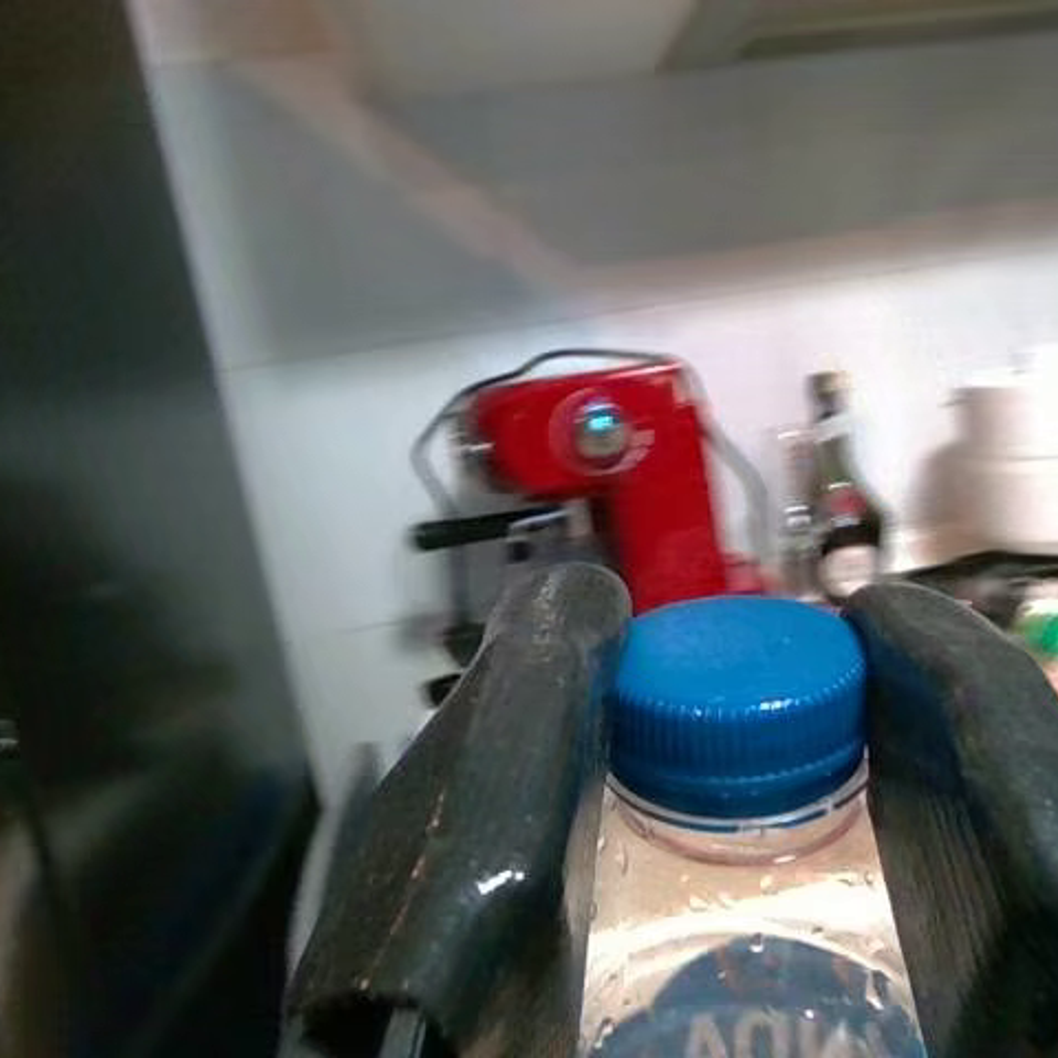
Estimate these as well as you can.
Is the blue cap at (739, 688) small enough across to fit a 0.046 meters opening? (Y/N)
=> Y.
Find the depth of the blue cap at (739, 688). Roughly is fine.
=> The depth is 0.08 meters.
